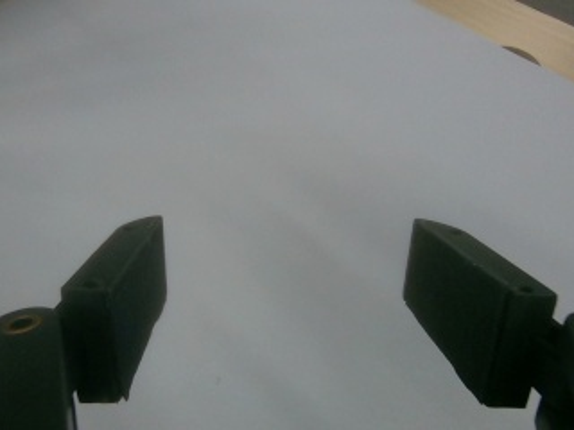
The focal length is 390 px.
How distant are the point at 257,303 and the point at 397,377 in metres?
0.081

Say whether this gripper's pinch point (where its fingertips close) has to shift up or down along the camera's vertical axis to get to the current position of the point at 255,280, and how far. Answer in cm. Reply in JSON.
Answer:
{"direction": "down", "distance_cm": 3.1}

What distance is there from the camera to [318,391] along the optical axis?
20.0cm

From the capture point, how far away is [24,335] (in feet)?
0.192

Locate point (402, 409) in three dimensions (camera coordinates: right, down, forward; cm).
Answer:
(5.7, 9.6, 19.8)

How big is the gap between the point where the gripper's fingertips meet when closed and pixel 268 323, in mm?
114

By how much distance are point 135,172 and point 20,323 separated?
7.96 inches

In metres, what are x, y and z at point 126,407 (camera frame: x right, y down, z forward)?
(-0.082, 0.098, 0.190)

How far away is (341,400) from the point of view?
199 millimetres

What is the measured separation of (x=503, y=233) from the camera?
24.4 centimetres

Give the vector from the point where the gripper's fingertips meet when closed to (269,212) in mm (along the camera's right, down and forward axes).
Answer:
(-9, -8, 131)

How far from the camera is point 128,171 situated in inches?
9.91

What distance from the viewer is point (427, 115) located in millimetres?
284

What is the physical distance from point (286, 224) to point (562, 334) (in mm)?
177

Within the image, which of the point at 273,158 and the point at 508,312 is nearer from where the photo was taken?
the point at 508,312

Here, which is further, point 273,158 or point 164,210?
point 273,158

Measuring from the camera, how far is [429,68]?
304 mm

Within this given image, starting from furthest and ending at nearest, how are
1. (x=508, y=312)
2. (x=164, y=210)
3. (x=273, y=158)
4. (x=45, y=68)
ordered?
(x=45, y=68) > (x=273, y=158) > (x=164, y=210) > (x=508, y=312)

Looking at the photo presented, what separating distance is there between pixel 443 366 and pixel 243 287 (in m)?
0.113

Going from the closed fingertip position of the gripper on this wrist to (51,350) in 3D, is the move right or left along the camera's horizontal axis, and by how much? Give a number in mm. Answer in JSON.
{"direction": "left", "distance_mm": 34}

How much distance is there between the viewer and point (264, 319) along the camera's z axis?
21.4cm

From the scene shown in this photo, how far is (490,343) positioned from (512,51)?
0.315m

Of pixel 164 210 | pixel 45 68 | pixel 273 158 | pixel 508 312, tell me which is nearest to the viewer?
pixel 508 312

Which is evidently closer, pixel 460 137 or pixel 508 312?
pixel 508 312

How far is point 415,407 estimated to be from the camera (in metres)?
0.199

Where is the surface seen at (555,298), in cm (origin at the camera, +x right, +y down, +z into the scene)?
(4.5, 1.4, 7.1)

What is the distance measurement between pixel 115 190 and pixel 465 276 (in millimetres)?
222
